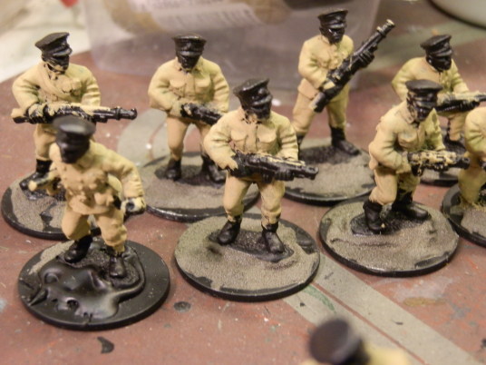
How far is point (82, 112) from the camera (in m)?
0.160
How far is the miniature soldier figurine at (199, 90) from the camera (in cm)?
16.5
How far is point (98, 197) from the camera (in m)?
0.131
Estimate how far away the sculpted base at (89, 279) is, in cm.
14.3
